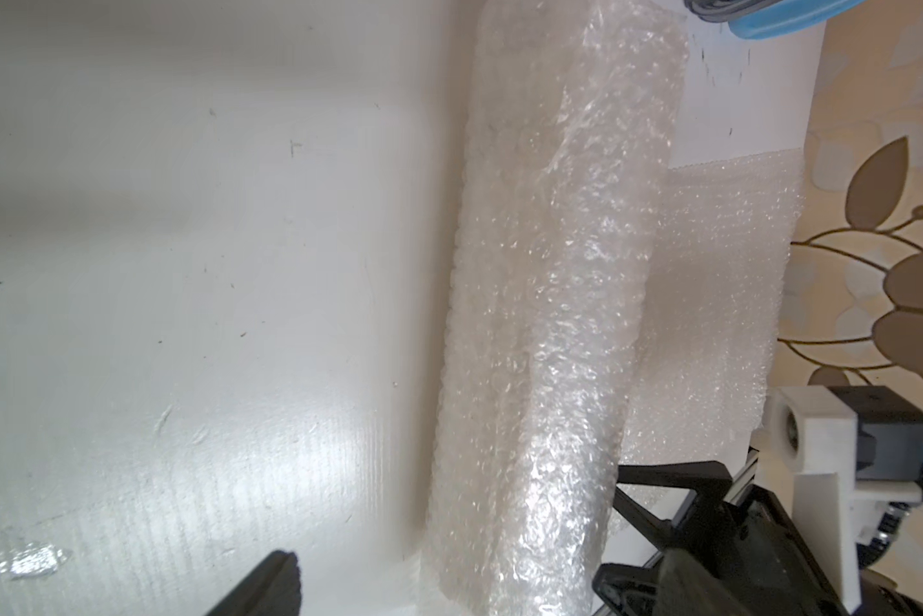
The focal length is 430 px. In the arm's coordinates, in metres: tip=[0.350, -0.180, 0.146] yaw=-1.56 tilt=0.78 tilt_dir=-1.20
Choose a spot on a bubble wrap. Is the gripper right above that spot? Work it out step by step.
Bubble wrap: pixel (582, 53)
Going straight down, the gripper lands at: (280, 403)
Gap right in the picture ≈ 0.092 m
Gap up in the picture ≈ 0.128 m
Picture right, in the arm's axes = (cos(yaw), sin(yaw)) = (cos(-1.56), sin(-1.56)) = (0.011, -1.000)
Picture up, in the arm's axes = (-sin(yaw), cos(yaw)) = (1.000, 0.011)
Move = gap right × picture right + gap up × picture up = 0.092 × (0.011, -1.000) + 0.128 × (1.000, 0.011) = (0.129, -0.091) m
New position = tip + move = (0.350, -0.180) + (0.129, -0.091) = (0.479, -0.271) m
Length of the move = √(0.129² + (-0.091)²) = 0.158 m
Lined up (within 0.02 m)? 0.158 ≥ 0.02, so no
